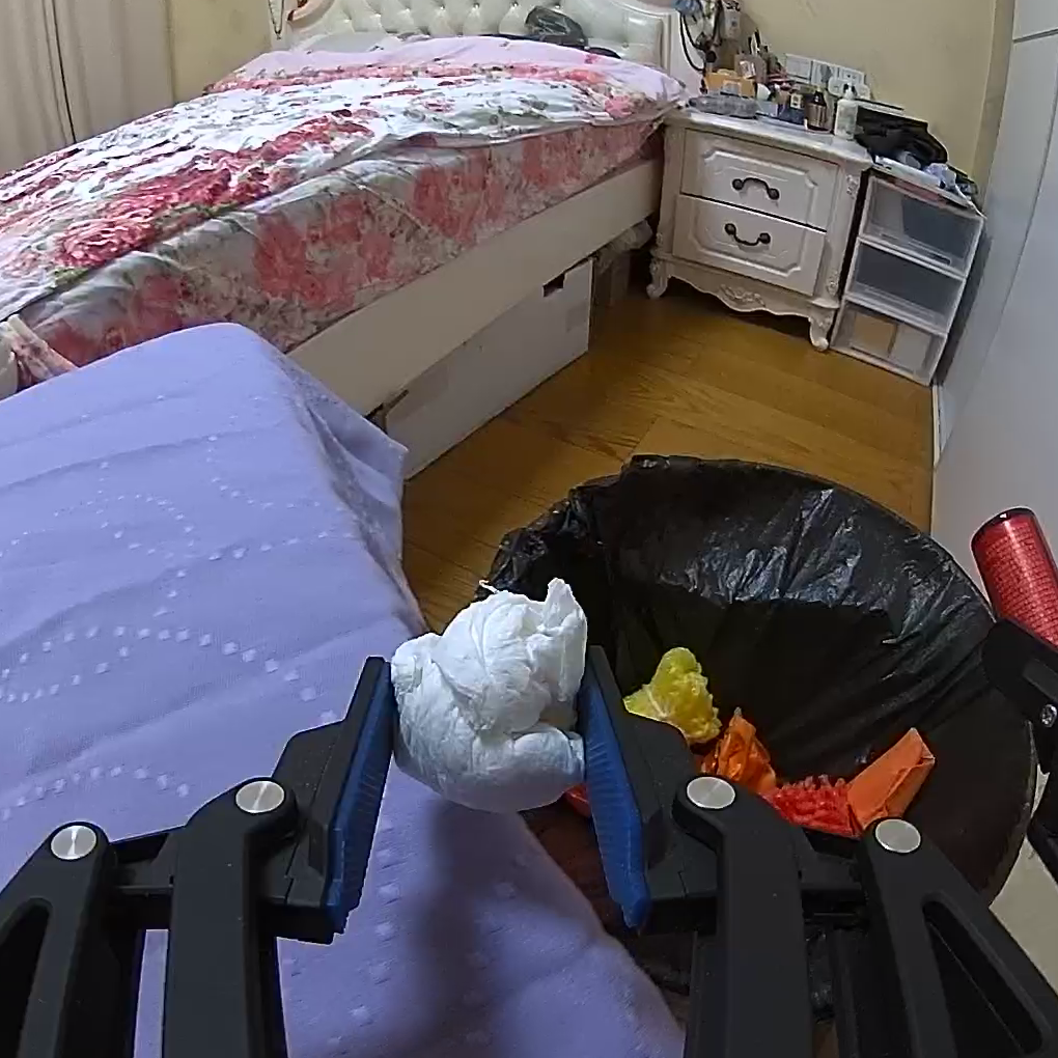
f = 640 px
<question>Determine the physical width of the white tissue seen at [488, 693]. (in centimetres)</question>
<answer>Approximately 3.0cm.</answer>
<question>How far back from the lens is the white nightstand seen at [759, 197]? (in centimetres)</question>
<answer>Approximately 136.0cm.</answer>
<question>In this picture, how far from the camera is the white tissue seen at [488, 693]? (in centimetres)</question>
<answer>Approximately 9.4cm.</answer>
